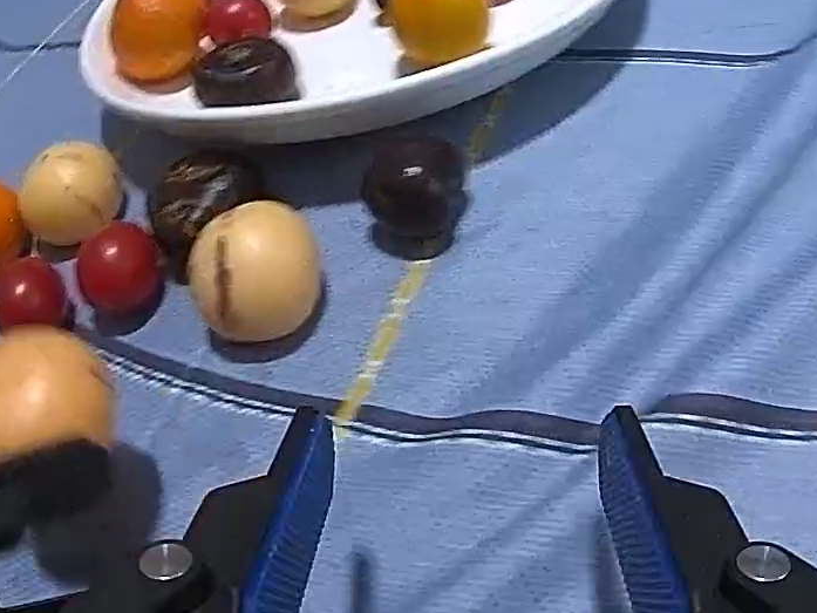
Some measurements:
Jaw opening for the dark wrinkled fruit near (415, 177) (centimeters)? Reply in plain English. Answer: The span of the dark wrinkled fruit near (415, 177) from edge to edge is 2.9 cm.
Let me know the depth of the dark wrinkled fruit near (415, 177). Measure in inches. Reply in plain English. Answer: The dark wrinkled fruit near (415, 177) appears at a camera distance of 8.2 in.
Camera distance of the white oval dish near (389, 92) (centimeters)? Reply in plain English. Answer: The camera sees the white oval dish near (389, 92) at a depth of 20.9 cm.
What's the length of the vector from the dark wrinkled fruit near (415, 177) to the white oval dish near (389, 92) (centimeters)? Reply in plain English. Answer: Between the dark wrinkled fruit near (415, 177) and the white oval dish near (389, 92), the distance is 2.7 cm.
